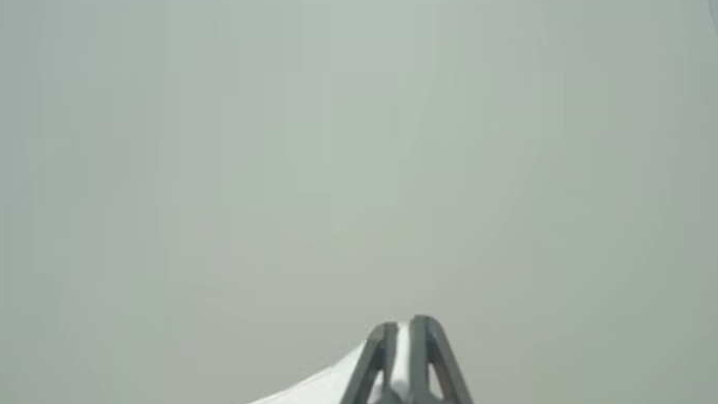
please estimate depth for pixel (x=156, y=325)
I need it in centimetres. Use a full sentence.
In this image, the depth of pixel (x=156, y=325) is roughly 56.7 centimetres.
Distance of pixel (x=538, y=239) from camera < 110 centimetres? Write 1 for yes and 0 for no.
1
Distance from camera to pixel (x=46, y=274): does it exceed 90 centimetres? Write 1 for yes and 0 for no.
0
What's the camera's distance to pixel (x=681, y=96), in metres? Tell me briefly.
In camera coordinates, pixel (x=681, y=96) has a depth of 0.415 metres.
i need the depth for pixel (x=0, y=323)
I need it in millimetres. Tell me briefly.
Pixel (x=0, y=323) lies at roughly 628 millimetres from the camera.
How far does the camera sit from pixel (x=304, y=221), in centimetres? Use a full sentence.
Relative to the camera, pixel (x=304, y=221) sits at a depth of 51.2 centimetres.
